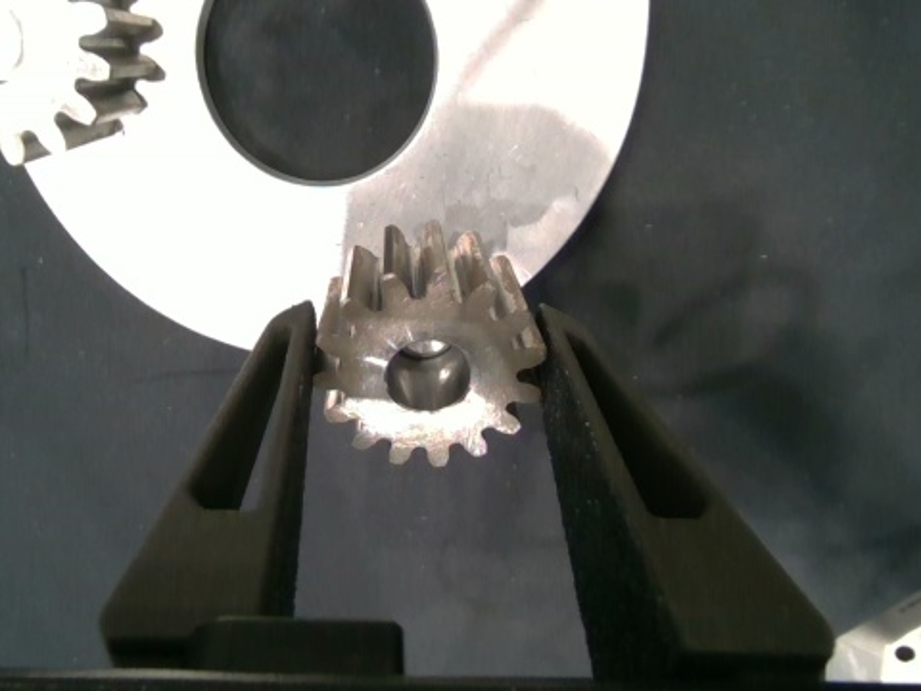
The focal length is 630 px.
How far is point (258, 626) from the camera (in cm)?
6.0
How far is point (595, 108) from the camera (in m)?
0.14
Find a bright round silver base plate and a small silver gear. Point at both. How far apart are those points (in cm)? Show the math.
Bright round silver base plate: pixel (219, 237), depth ≈ 15.0 cm
Small silver gear: pixel (461, 357), depth ≈ 11.5 cm
Gap in the image plane ≈ 6.0 cm
Depth gap = 15.0 − 11.5 = 3.5 cm
Distance = √(gap in the image plane² + depth gap²) = √(6.0² + 3.5²) = 6.9 cm
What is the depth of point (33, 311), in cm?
16.3
